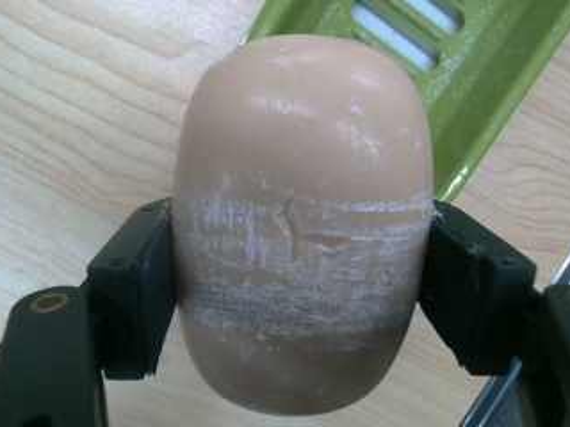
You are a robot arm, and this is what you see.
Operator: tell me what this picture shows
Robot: A gripper with black fingers is holding a tan, rounded bar that looks like soap, with a green slotted tray behind it.
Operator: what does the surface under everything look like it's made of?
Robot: It looks like light wood or a wood-grain laminate.
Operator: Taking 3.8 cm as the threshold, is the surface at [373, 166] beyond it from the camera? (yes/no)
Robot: Yes.
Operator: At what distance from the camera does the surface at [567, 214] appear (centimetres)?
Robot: 18.7
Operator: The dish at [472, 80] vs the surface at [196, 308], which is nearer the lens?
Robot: surface at [196, 308]
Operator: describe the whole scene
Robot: A worn, light brown bar with whitish streaks and a few cracks is held between two black gripper fingers. Behind it, a green slotted tray sits on a pale wood-grain surface at the top right. Part of a dark object with a shiny edge shows in the bottom right corner.
